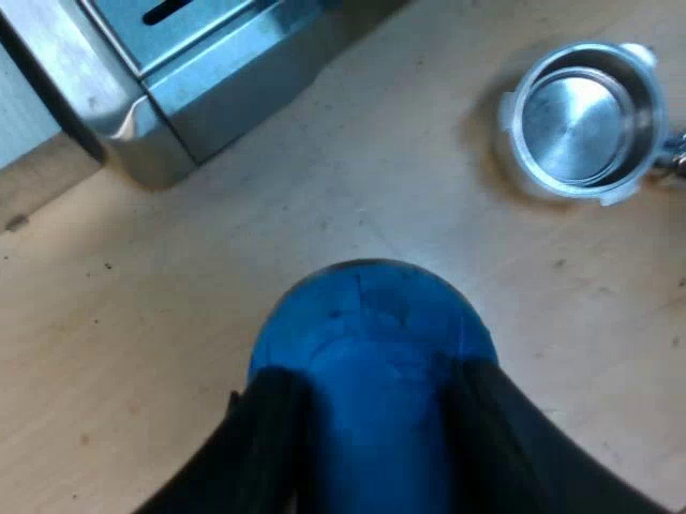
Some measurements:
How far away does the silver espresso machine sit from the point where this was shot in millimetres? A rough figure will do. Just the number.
217
